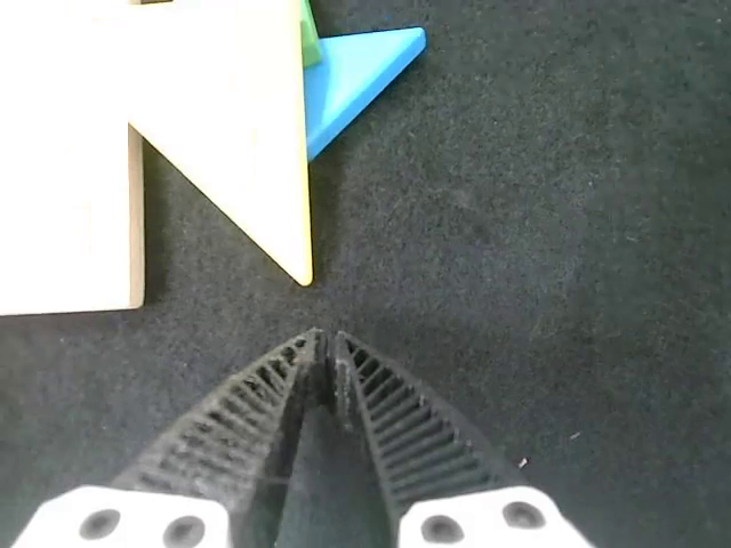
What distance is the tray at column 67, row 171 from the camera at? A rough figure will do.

Around 0.14 m.

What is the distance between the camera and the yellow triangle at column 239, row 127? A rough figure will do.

The depth is 0.14 m.

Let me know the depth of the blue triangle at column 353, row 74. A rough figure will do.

The camera is 0.14 m from the blue triangle at column 353, row 74.

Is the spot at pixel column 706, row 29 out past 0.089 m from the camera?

yes

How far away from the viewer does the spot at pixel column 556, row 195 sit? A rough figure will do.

The depth is 0.15 m.

